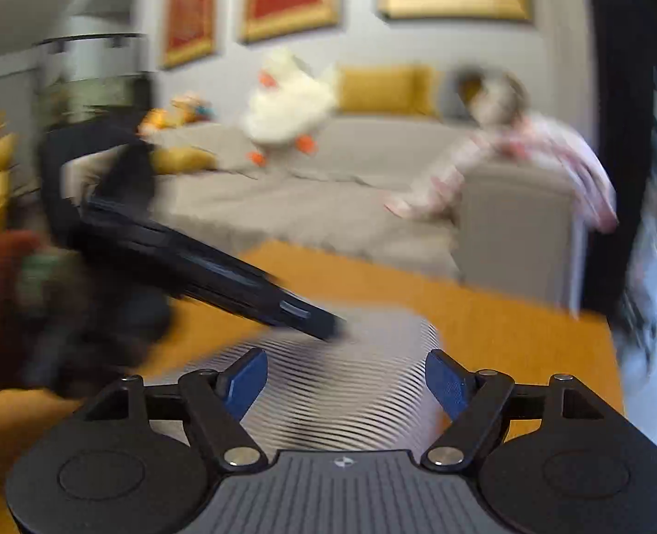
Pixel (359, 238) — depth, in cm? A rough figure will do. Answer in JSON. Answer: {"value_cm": 79}
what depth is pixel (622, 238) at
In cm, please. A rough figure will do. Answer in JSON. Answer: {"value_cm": 84}
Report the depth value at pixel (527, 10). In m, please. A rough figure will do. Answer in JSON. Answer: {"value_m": 0.93}
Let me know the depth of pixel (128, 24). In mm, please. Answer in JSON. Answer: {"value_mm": 2175}
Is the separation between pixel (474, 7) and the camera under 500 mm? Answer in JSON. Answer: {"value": false}
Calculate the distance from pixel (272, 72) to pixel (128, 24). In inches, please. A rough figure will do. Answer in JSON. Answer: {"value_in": 81}
